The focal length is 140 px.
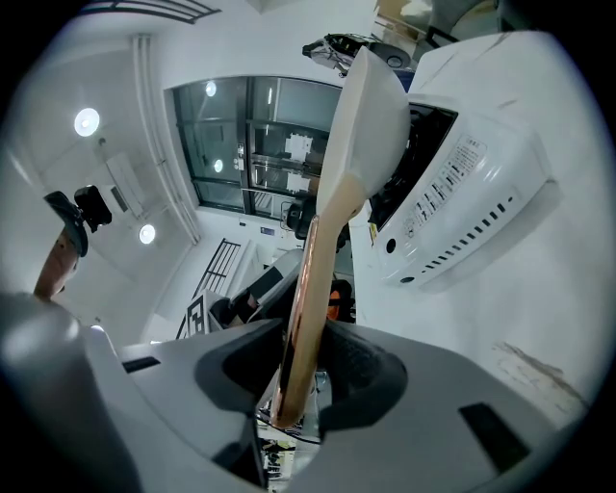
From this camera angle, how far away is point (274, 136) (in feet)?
8.16

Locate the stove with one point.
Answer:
[461,183]

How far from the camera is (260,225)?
417.1 cm

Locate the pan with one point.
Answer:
(371, 105)

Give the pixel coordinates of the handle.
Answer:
(303,299)

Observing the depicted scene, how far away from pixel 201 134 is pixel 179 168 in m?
1.08

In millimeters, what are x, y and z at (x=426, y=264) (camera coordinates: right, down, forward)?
(153, 20, 150)

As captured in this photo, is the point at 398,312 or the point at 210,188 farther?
the point at 210,188

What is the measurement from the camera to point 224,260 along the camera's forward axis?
4.45 m

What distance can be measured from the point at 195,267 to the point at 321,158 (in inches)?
189.98

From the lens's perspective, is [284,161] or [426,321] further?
[284,161]

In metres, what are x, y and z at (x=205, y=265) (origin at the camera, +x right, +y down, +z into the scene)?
(-3.228, 0.543, 4.182)

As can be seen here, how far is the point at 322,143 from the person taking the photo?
2.52 metres

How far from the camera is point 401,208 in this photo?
0.599 feet

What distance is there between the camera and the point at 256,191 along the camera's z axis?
3.49 metres

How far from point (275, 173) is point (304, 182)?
0.71 metres

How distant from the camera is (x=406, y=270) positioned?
17.2 centimetres

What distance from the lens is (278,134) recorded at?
2454mm

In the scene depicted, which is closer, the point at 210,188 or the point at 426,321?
the point at 426,321

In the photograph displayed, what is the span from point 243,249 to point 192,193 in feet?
7.85
